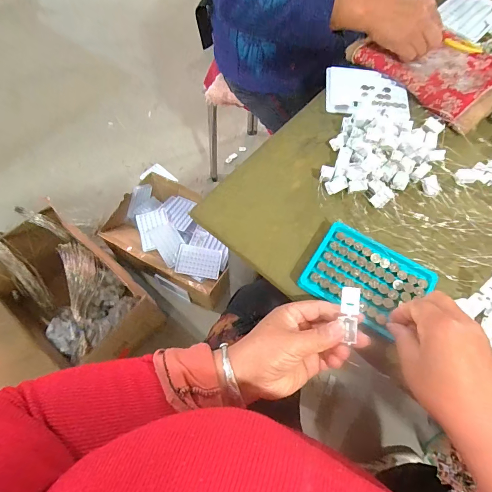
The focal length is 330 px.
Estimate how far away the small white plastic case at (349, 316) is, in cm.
33.9
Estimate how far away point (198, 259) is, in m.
0.998
